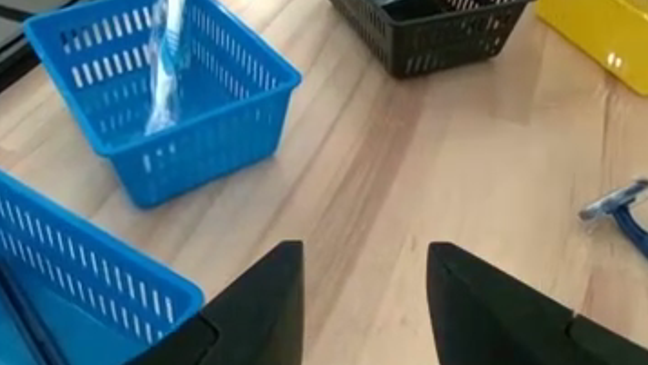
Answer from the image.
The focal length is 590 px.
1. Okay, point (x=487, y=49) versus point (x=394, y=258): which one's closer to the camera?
point (x=394, y=258)
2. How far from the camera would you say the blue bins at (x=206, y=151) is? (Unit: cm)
31.0
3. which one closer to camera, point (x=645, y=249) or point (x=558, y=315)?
point (x=558, y=315)
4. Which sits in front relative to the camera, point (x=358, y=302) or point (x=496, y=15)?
point (x=358, y=302)
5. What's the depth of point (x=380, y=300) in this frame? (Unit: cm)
28.2
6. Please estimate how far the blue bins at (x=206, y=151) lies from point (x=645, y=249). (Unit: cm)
23.2
